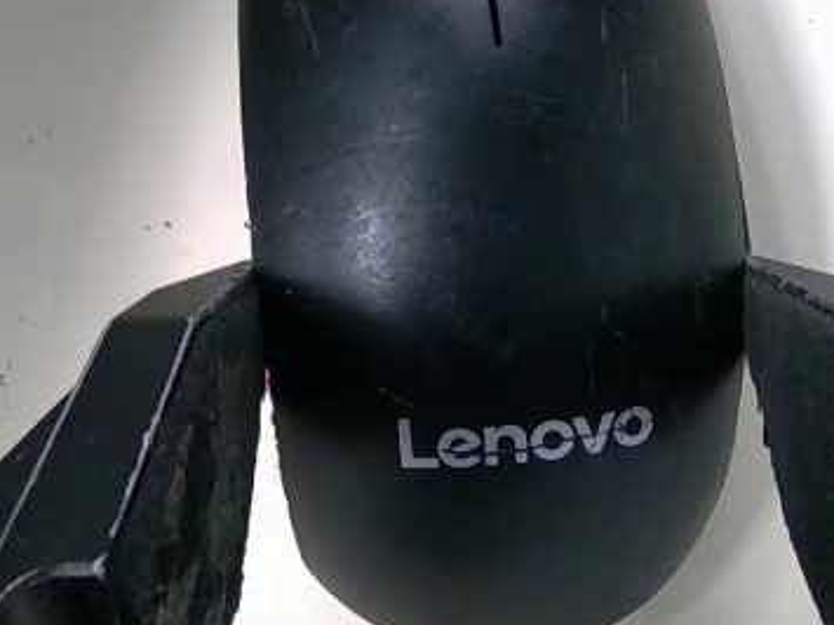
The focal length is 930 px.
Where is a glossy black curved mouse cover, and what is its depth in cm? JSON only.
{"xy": [499, 243], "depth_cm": 9.5}
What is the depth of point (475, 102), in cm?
10.0
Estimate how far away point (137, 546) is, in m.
0.063
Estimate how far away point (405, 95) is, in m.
0.101
